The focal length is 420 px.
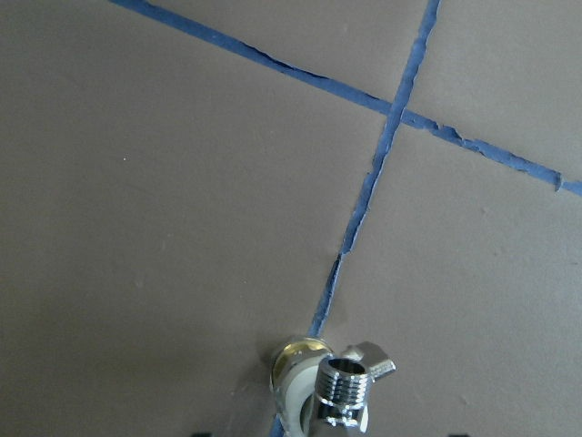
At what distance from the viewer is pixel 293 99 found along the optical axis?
0.289 metres

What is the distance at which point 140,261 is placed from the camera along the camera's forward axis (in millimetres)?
268

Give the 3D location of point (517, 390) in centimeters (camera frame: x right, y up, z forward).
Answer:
(15.1, -11.6, 28.1)

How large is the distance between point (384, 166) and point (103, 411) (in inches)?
9.36

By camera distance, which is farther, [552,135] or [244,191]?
[552,135]

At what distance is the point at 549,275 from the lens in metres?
0.291

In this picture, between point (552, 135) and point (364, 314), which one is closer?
point (364, 314)

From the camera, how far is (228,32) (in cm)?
29.0

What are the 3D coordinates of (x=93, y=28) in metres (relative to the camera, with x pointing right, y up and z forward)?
(-0.134, 0.127, 0.282)

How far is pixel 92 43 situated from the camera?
0.921ft

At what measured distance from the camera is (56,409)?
0.254 metres

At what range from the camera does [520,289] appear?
0.288m

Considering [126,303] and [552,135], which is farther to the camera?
[552,135]

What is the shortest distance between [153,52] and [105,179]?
0.301 ft

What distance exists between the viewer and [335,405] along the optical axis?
15.8 cm

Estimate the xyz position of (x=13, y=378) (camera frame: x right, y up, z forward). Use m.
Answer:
(-0.169, -0.098, 0.254)

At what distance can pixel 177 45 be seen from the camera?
0.286 metres

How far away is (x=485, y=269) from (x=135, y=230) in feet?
0.771

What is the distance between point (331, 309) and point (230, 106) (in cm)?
15.1

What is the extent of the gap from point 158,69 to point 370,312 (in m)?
0.215

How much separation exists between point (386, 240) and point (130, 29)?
0.736ft
